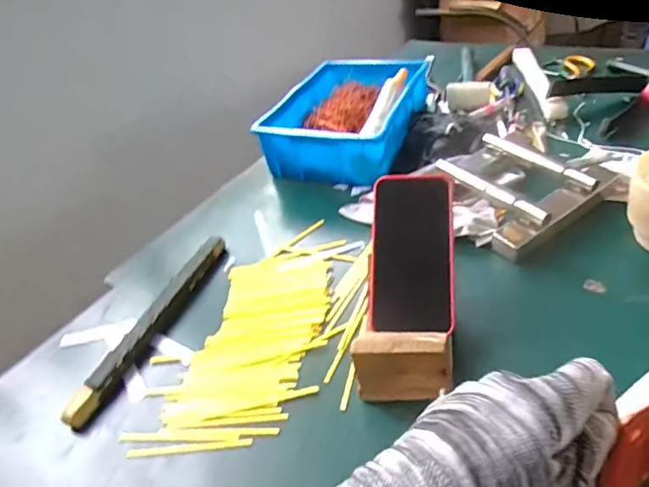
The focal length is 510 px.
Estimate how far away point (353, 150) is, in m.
0.802
